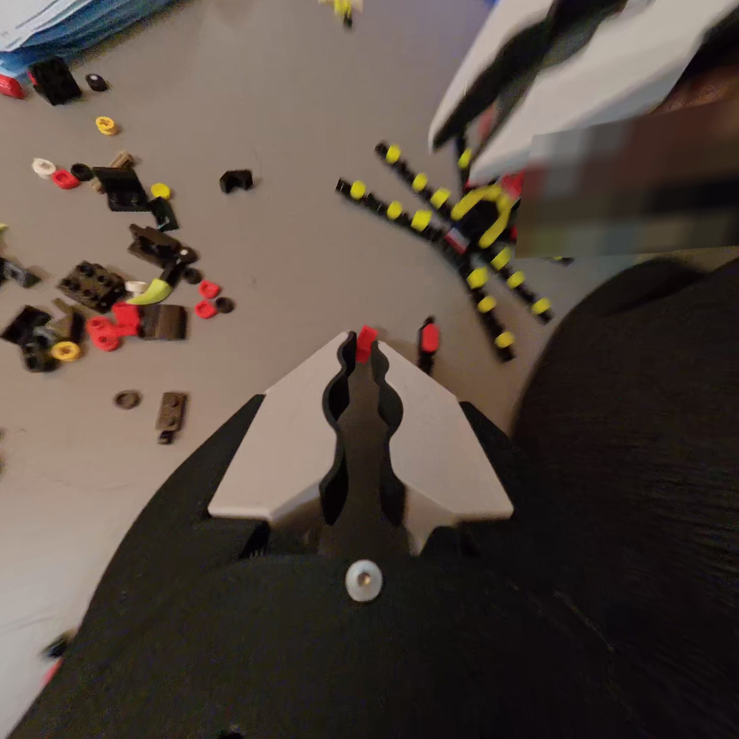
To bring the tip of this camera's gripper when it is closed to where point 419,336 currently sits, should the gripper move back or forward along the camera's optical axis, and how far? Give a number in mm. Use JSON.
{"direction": "forward", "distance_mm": 23}

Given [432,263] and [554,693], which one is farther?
[432,263]

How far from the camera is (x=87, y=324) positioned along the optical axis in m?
0.131

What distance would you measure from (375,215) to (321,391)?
0.140 m

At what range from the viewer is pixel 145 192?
15.5 cm

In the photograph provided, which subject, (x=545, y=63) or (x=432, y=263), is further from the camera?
(x=432, y=263)

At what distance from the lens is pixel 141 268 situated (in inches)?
5.74

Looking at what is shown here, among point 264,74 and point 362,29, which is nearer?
point 264,74

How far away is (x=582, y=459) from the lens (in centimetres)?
14.0

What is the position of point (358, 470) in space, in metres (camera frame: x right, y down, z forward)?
(-0.005, 0.049, 0.151)

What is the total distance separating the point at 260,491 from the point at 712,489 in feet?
0.484

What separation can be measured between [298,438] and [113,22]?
0.835ft

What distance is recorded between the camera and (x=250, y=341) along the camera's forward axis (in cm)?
15.2

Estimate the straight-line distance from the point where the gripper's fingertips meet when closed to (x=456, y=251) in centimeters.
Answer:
7.9

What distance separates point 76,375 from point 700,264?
436 mm

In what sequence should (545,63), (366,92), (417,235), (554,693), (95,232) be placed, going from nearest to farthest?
(554,693), (545,63), (95,232), (417,235), (366,92)

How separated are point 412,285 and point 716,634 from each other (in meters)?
0.182

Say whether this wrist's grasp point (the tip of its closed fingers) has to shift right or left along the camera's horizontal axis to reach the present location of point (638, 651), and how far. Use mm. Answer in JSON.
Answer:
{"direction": "right", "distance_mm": 40}

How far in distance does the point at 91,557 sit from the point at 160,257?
127mm

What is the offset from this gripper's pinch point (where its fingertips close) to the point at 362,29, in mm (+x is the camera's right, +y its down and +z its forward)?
(-5, -238, 77)

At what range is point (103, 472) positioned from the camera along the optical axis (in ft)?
0.400

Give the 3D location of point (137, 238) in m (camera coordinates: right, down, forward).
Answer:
(-0.104, -0.059, 0.140)

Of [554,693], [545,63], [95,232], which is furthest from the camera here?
[95,232]

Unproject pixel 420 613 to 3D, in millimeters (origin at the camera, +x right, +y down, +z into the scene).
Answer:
(8, 37, 47)

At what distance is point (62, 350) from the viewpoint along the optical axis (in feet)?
0.415

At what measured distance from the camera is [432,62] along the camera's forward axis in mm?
243

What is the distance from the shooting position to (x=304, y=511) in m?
0.066
